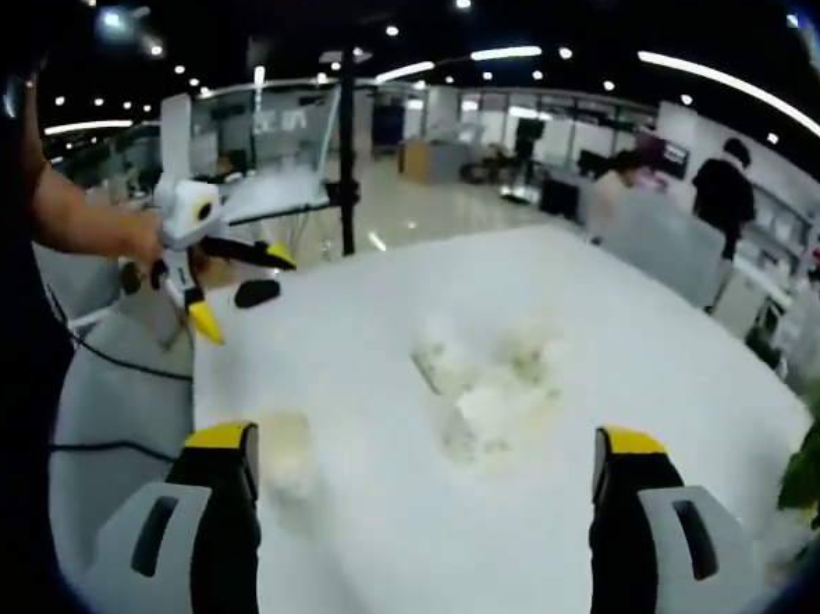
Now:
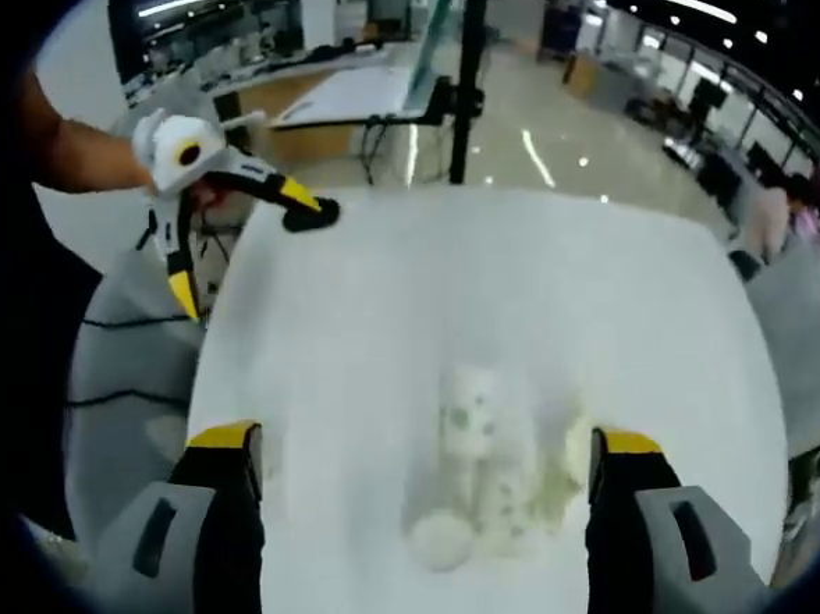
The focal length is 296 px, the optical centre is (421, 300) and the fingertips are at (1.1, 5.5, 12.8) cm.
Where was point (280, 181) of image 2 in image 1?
[265, 246]
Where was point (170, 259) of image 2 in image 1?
[186, 295]
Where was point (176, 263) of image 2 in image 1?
[192, 297]
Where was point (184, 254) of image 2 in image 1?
[198, 290]
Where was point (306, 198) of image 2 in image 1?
[288, 256]
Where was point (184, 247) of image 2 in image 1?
[198, 284]
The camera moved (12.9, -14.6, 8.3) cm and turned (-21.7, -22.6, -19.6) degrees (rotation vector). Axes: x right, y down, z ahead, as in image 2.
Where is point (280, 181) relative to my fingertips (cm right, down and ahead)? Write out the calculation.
Match in image 1: (265, 246)
Lens distortion: significant, but it mostly cancels in the depth
Without the rotation = (265, 246) rotated by (21.7, 22.6, 19.6) degrees = (427, 94)
Parallax in x = 427 - 280 = 147 px
Pixels from centre = 427 - 421 = 6 px
Depth = (focal length * move right - pixels from centre * move ahead) / parallax = (296 * 12.9 - 6 * 8.3) / 147 = (3818.4 - 49.8) / 147 = 3768.6 / 147 = 25.6 cm
Right of the camera ~ -14.1 cm
Down from the camera ~ -11.9 cm
From the fingertips = (right, down, depth) - fingertips = (-14.1, -11.9, 25.6) - (1.1, 5.5, 12.8) = (-15.2, -17.4, 12.8) cm
Would closing now pinch that exact spot? no
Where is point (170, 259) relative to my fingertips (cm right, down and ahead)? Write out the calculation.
Match in image 1: (186, 295)
Lens distortion: too large to triangulate
Depth ~ 19.3 cm
Right of the camera ~ -22.6 cm
Down from the camera ~ -3.6 cm
From the fingertips = (right, down, depth) - fingertips = (-22.6, -3.6, 19.3) - (1.1, 5.5, 12.8) = (-23.7, -9.1, 6.5) cm
Would closing now pinch that exact spot? no
